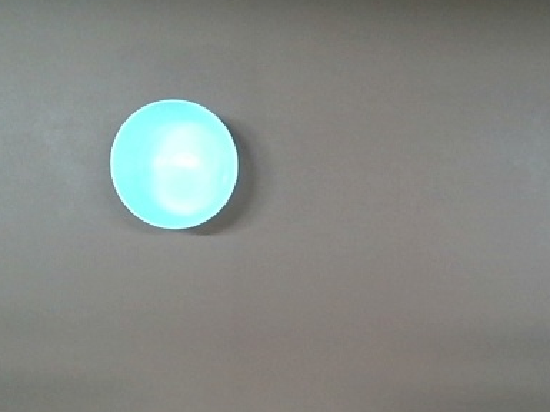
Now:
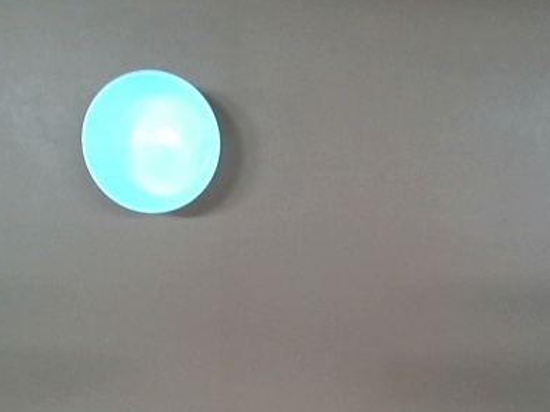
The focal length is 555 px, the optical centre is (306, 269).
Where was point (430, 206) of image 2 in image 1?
[431, 229]
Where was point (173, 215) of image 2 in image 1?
[191, 232]
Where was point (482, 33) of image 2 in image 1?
[479, 72]
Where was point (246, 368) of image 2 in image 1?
[255, 379]
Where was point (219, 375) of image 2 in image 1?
[229, 386]
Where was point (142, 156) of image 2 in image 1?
[163, 177]
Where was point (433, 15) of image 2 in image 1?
[435, 54]
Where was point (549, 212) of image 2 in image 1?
[541, 236]
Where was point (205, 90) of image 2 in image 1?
[224, 118]
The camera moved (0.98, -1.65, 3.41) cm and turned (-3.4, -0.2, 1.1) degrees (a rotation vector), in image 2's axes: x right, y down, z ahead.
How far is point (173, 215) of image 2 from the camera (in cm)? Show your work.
Match in image 1: (191, 232)
Lens distortion: small
With the camera's turn undone = (191, 232) rotated by (3.4, 0.2, -1.1) degrees = (191, 201)
Parallax in x = 191 - 173 = 18 px
Pixels from centre = 191 - 306 = -115 px
Depth = (focal length * move right - pixels from centre * move ahead) / parallax = (555 * 0.98 - (-115) * 3.41) / 18 = (543.9 - (-392.15)) / 18 = 936.05 / 18 = 52.0 cm
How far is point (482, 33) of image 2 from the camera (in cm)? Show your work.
Match in image 1: (479, 72)
Lens distortion: small
With the camera's turn undone = (479, 72) rotated by (3.4, 0.2, -1.1) degrees = (481, 30)
Parallax in y = 30 - 33 = -3 px, too small to triangulate
Depth ≈ 49.8 cm
